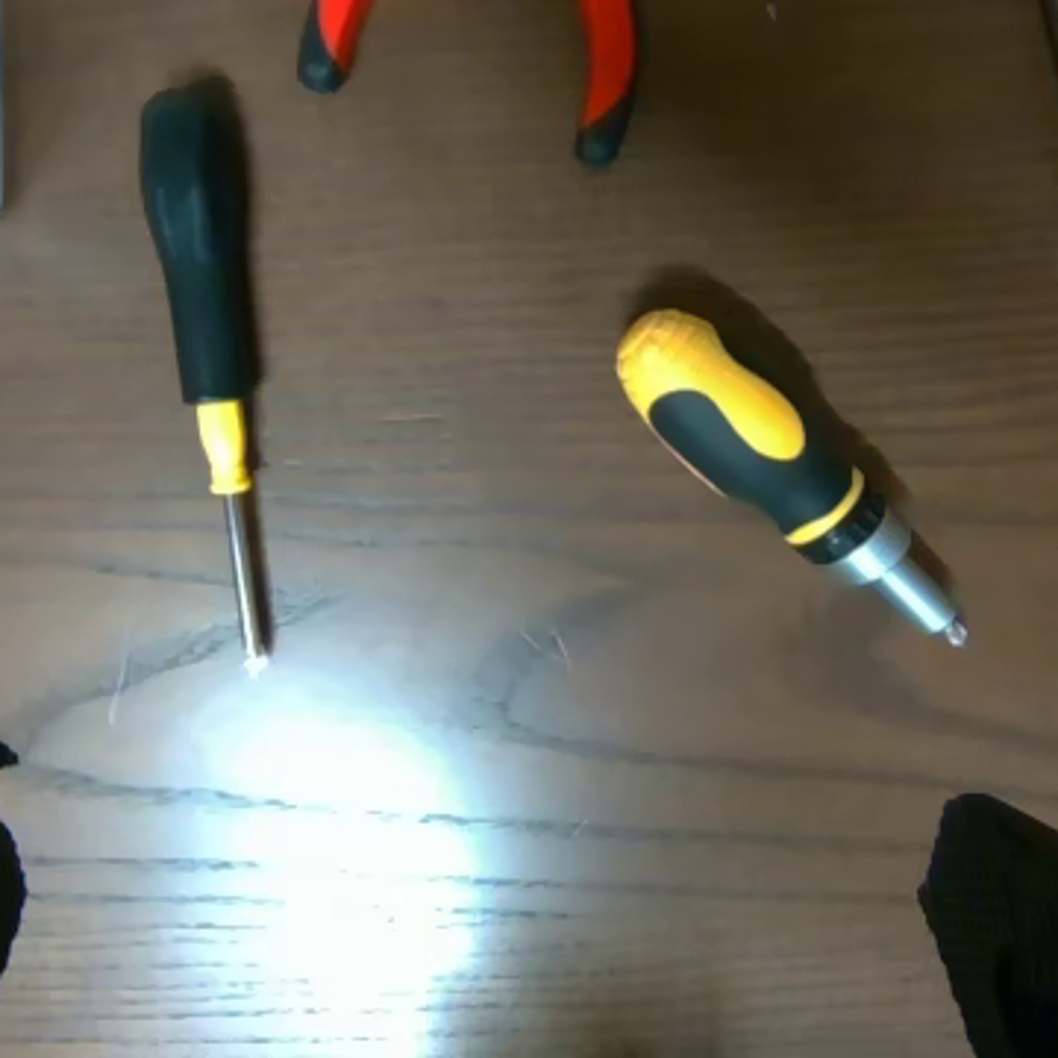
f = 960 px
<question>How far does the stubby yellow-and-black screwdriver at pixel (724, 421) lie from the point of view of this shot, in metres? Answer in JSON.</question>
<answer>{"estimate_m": 0.220}</answer>
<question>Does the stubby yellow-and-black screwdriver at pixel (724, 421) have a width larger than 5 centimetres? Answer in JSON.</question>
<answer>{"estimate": false}</answer>
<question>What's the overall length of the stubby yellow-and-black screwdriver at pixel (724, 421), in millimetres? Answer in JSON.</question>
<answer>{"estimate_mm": 111}</answer>
